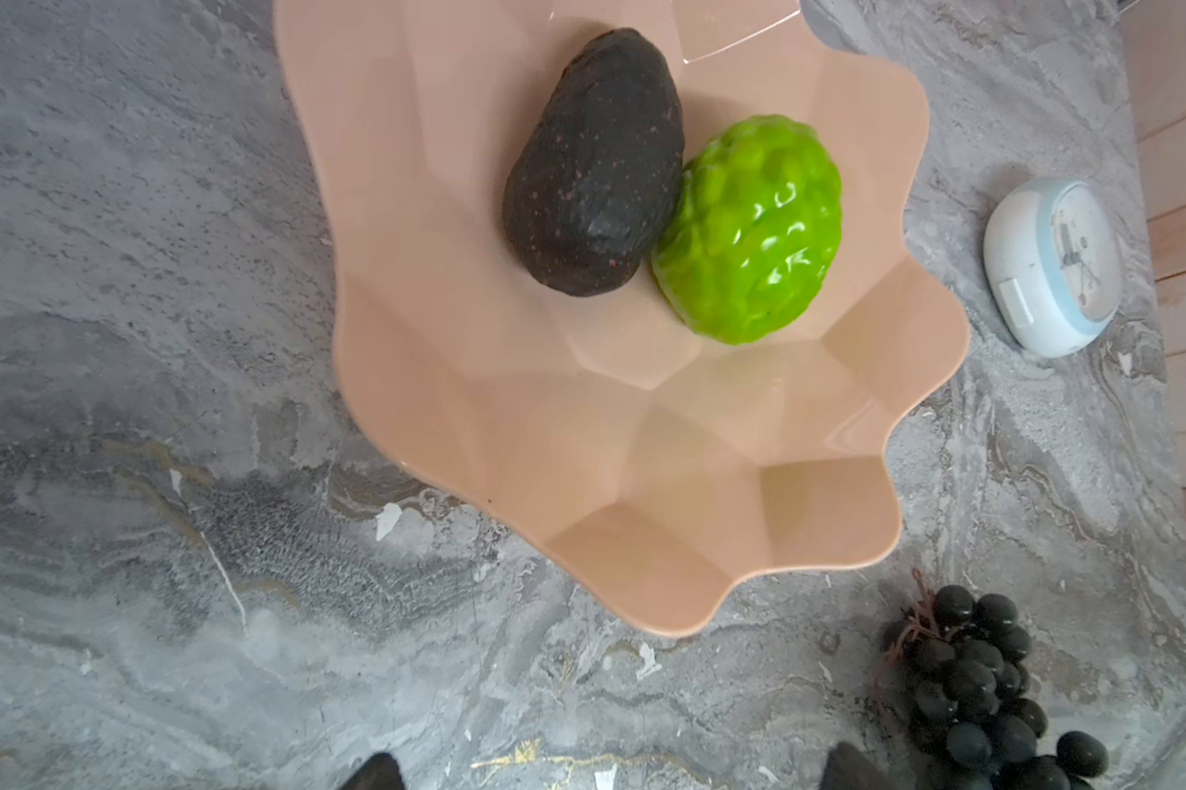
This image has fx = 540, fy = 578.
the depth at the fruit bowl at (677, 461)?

About 220 millimeters.

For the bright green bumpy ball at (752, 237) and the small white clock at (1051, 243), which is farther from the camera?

The small white clock.

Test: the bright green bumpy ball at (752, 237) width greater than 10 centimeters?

No.

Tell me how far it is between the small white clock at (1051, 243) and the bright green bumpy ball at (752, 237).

About 262 millimeters.

